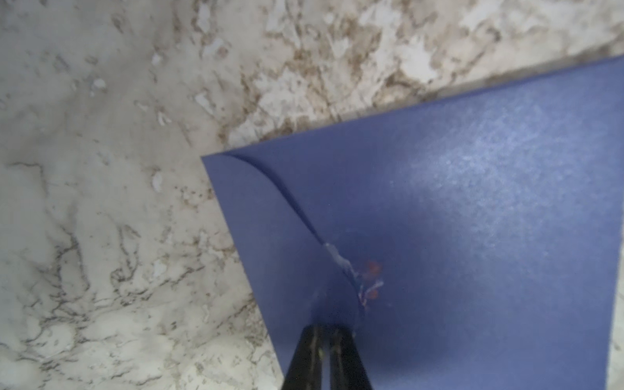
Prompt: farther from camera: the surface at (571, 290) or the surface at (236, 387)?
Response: The surface at (236, 387) is the more distant one.

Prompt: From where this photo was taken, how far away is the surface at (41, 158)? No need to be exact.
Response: 0.09 m, roughly.

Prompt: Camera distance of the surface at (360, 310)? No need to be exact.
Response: 0.08 m from the camera.

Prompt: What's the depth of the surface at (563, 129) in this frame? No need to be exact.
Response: Estimated at 0.06 m.

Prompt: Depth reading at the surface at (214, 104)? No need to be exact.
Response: Looks like 0.07 m.

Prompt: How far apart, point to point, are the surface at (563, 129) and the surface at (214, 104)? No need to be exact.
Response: Looks like 0.09 m.

